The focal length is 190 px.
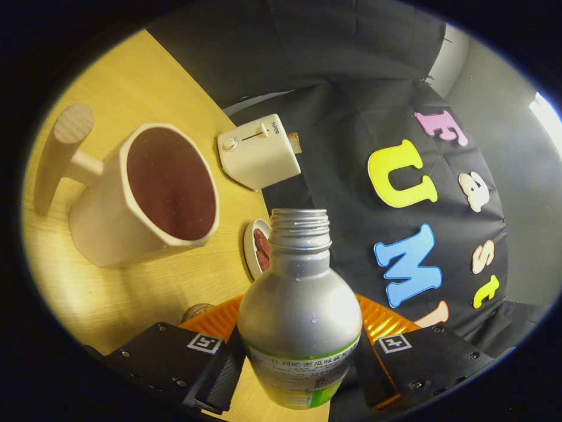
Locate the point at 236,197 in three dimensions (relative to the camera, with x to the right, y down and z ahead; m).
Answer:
(-0.106, -0.036, 0.445)

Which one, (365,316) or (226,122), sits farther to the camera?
(226,122)

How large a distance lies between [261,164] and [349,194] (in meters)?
0.422

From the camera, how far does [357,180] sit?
2.285 ft

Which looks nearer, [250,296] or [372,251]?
[250,296]

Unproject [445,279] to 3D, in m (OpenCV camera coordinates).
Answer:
(0.741, 0.351, 0.572)

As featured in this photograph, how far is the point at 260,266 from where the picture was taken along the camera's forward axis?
1.097 ft

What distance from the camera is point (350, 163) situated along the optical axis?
2.332 feet

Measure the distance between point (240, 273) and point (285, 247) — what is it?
0.256 meters

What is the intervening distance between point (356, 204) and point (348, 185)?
91 millimetres

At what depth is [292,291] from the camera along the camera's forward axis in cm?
7.9

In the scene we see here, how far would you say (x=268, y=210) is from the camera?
72.3 cm

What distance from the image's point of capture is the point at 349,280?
2.116ft

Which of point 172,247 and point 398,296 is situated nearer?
point 172,247

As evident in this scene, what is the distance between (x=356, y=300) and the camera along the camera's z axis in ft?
0.284

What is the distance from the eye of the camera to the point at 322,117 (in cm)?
76.0

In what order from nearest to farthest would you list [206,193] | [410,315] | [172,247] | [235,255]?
[172,247], [206,193], [235,255], [410,315]

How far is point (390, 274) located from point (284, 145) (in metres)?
0.658

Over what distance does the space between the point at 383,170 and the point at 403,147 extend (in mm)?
186

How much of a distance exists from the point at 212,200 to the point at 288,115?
0.828 m

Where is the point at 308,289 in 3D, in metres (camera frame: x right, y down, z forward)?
(0.012, 0.040, 0.079)

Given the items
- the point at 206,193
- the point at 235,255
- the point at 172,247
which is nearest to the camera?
the point at 172,247

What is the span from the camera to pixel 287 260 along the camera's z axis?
0.275 feet
